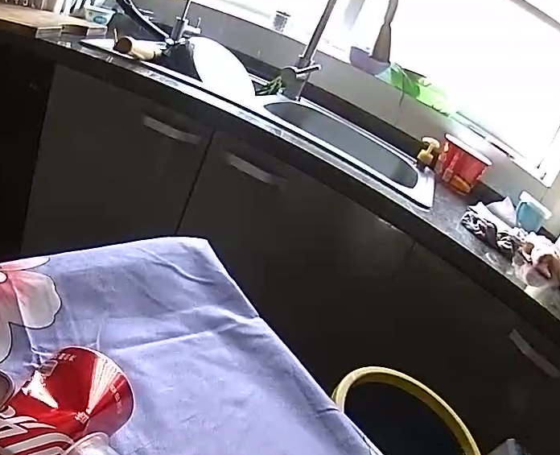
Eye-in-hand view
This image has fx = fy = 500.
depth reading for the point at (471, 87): 1.312 meters
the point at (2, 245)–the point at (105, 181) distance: 0.435 meters
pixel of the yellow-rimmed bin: (415, 438)
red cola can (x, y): (53, 430)
